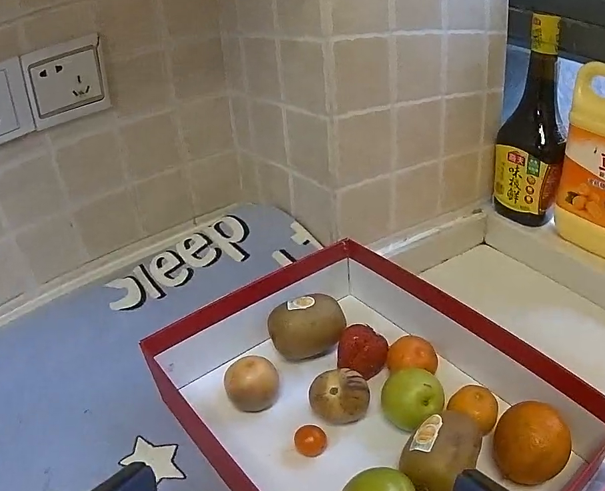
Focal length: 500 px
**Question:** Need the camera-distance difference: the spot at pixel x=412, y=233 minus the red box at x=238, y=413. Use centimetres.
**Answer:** Just about 18.8 cm.

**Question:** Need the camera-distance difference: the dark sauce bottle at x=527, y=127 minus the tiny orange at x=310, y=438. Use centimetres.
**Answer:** Just about 21.2 cm.

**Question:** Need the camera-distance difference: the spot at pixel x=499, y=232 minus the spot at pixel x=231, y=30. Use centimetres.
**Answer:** Just about 8.6 cm.

